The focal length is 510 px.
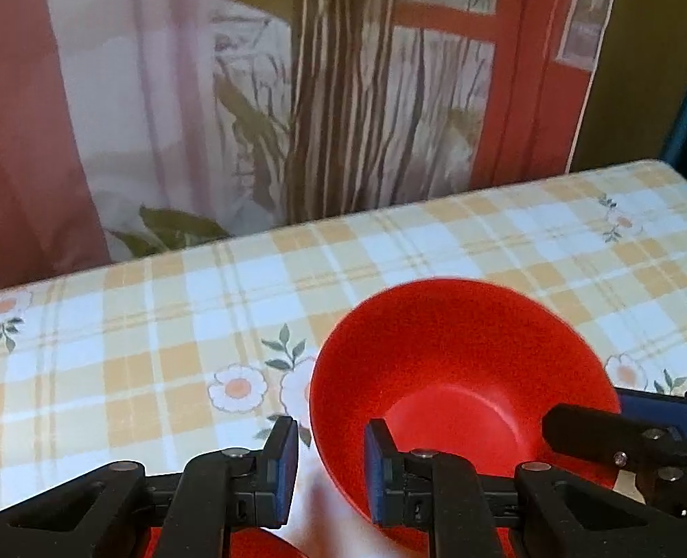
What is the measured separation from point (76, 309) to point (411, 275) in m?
0.20

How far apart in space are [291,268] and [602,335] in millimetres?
187

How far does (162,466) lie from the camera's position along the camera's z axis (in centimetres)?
20.4

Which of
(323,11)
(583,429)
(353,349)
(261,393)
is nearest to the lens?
(583,429)

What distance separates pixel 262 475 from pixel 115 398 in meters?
0.15

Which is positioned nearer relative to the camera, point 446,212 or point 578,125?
point 446,212

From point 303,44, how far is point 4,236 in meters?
0.26

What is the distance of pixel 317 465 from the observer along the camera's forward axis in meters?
0.21

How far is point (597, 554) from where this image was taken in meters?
0.06

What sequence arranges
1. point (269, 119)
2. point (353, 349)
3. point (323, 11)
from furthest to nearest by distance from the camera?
point (269, 119), point (323, 11), point (353, 349)

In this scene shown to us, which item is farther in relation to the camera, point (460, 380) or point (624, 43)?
point (624, 43)

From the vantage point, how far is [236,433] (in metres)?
0.22

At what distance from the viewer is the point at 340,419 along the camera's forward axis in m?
0.20

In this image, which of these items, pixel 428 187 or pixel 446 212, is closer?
pixel 446 212

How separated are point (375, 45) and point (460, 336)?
20.6 cm

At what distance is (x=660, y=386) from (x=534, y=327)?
109 millimetres

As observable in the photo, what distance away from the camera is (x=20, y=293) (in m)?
0.28

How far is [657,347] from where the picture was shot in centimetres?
26.4

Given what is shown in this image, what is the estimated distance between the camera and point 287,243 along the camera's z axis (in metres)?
0.32

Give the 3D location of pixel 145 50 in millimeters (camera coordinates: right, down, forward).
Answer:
(-119, -142, 276)

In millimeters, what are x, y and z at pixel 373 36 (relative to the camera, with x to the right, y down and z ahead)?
(20, -160, 310)

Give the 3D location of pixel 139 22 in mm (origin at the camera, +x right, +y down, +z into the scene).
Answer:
(-120, -155, 262)

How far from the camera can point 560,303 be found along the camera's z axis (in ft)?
0.94
